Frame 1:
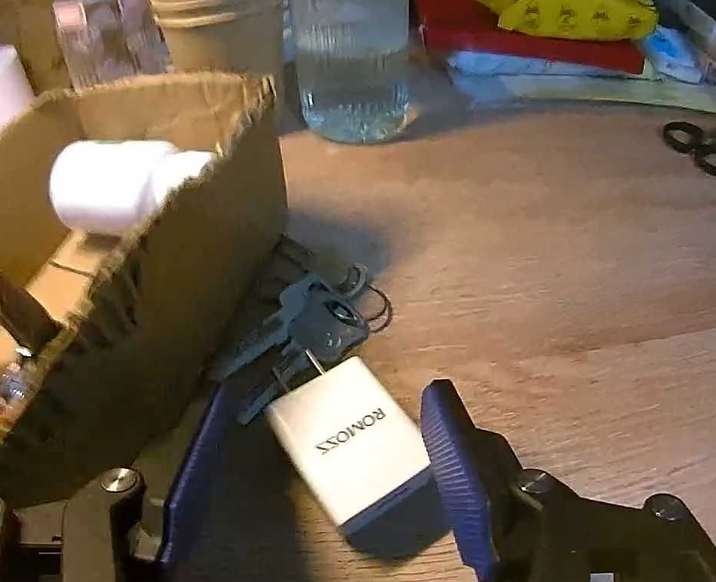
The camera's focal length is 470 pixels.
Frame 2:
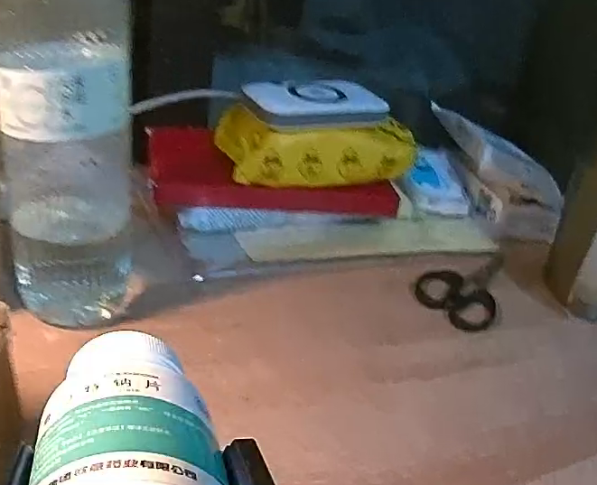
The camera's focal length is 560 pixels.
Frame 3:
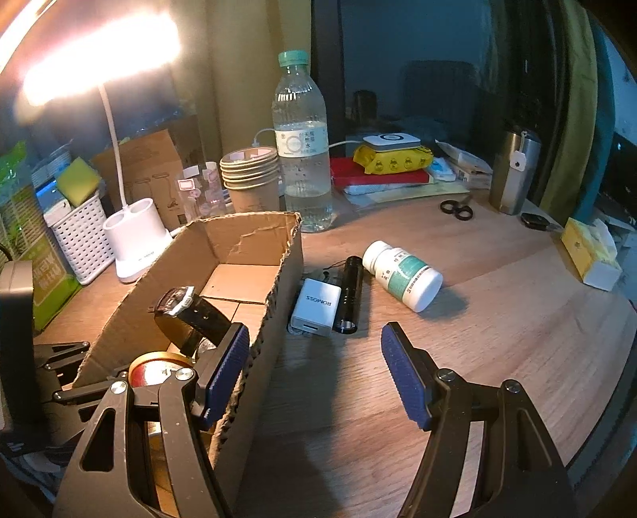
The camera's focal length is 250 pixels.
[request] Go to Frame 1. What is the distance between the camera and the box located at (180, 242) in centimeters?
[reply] 11.9
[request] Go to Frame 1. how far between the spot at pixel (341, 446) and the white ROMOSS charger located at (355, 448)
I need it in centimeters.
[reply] 0.4
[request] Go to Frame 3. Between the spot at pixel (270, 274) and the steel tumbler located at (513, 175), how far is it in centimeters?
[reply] 40.6
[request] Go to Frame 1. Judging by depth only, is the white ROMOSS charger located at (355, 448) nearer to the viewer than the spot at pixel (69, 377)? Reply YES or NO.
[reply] NO
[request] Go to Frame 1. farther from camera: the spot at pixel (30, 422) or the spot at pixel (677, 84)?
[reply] spot at pixel (677, 84)
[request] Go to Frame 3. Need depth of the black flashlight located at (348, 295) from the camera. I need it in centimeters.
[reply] 21.9
